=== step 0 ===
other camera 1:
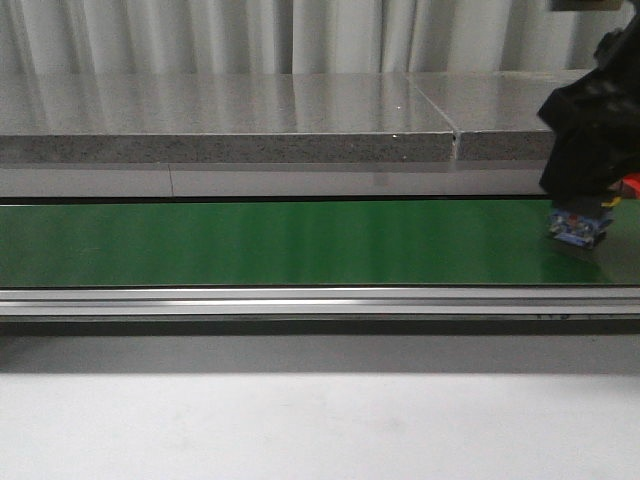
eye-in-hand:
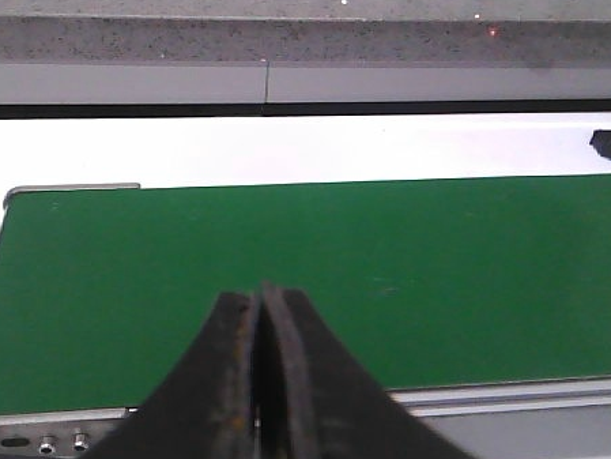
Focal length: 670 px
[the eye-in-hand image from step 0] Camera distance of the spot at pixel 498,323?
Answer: approx. 34.9 centimeters
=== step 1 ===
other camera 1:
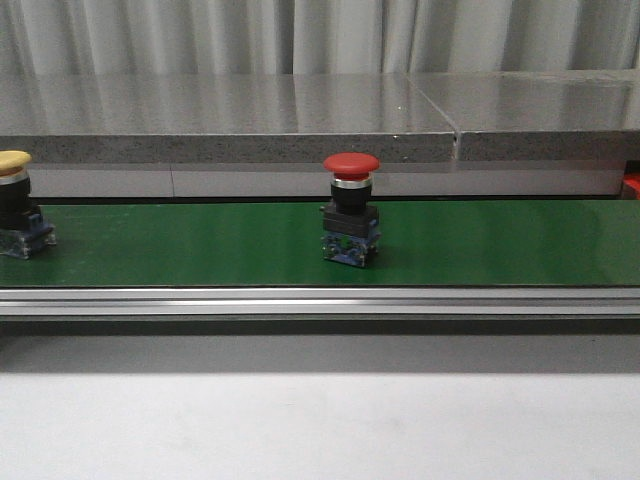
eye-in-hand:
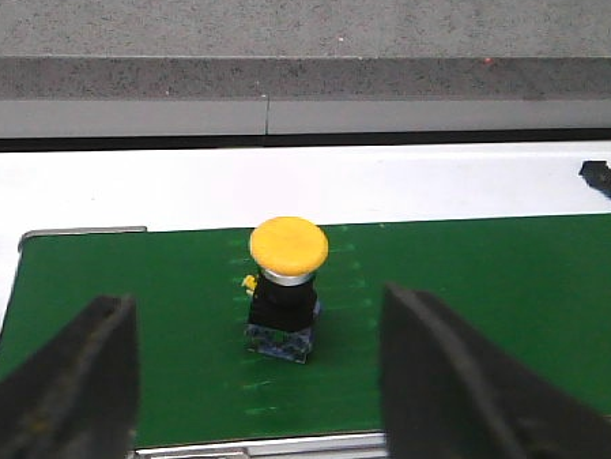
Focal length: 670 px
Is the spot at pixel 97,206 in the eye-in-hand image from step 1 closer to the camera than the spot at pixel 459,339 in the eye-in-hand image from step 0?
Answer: no
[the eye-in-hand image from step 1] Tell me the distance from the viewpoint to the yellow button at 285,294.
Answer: approx. 33.4 centimeters
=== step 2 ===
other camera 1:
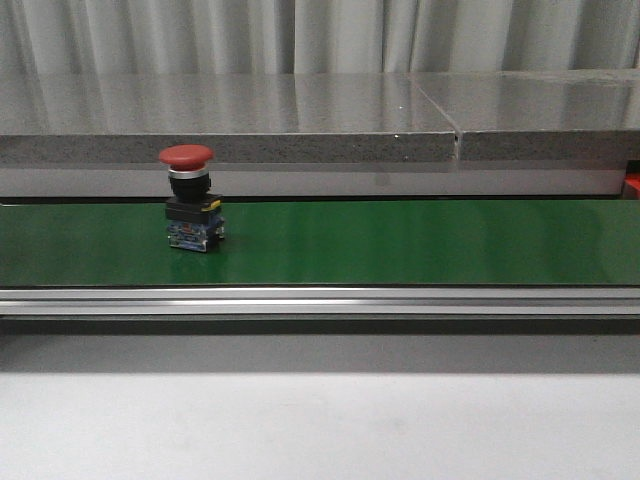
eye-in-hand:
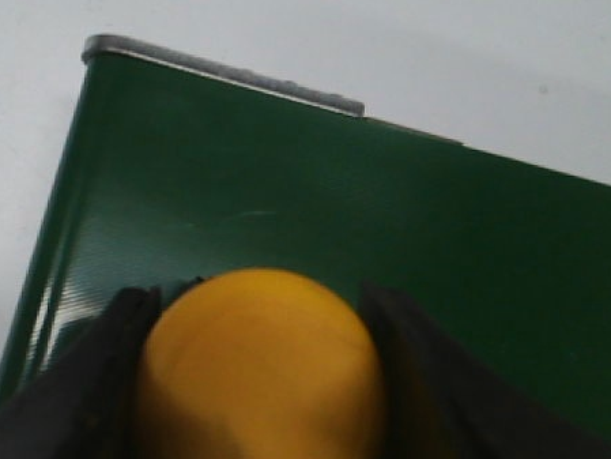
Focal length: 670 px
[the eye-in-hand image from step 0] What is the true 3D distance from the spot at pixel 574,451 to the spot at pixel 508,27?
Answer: approx. 34.0 centimeters
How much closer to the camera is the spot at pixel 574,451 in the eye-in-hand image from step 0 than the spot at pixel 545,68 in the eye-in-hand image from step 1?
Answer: 21.8 centimeters
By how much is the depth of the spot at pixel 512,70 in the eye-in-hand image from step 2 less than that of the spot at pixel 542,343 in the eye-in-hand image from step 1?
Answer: 9.3 centimeters
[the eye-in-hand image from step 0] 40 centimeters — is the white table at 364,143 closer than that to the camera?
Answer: no
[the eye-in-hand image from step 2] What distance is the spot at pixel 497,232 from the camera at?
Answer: approx. 20.2 centimeters
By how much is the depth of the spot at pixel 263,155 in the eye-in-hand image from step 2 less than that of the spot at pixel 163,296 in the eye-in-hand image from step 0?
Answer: 15.4 centimeters
